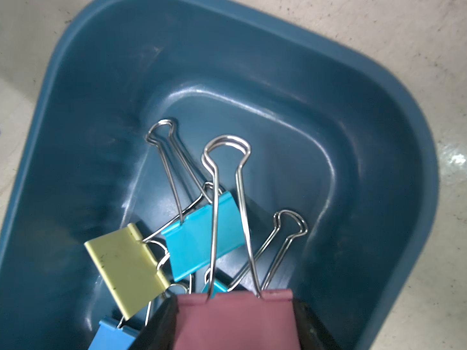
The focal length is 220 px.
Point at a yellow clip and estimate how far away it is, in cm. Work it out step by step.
Location: (125, 261)
Edge pixels: (110, 233), (148, 302)
Size in pixels = sqrt((148 - 110)^2 + (302 - 233)^2) = 79 px
Real size ≈ 4.9 cm
Distance = focal length * real size / size in pixels = 220 * 4.9 / 79 = 13.6 cm
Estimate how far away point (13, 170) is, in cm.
18.1
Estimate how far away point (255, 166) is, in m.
0.15
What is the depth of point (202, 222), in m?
0.14
